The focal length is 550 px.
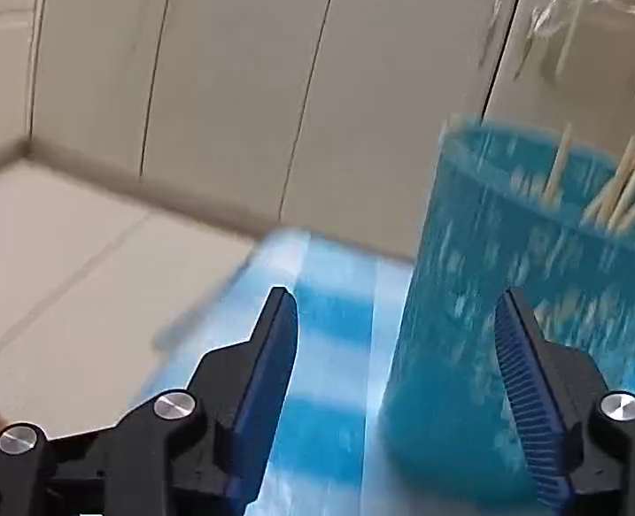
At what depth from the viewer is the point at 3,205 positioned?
1.224 m

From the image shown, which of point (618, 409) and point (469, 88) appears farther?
point (469, 88)

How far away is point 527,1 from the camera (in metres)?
0.992

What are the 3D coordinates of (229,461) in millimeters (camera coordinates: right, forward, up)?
(-14, 79, -31)

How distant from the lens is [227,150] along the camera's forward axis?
50.97 inches

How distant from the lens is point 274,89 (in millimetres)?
1209

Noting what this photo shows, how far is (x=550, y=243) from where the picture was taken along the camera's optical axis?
0.182 m

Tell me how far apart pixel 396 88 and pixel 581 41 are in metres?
0.417

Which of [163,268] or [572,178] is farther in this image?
[163,268]

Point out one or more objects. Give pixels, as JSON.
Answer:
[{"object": "teal cut-out cup", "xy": [538, 297]}]

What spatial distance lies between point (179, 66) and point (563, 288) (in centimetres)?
122.6

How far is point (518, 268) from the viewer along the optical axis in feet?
0.638

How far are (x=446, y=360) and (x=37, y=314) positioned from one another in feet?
3.080

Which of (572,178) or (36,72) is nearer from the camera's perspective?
(572,178)

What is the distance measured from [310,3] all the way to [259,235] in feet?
1.900

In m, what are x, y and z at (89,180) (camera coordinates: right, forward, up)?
(-0.645, 1.431, 0.193)

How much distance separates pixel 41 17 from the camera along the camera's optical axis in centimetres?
125.3

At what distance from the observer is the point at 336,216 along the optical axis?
129.3cm
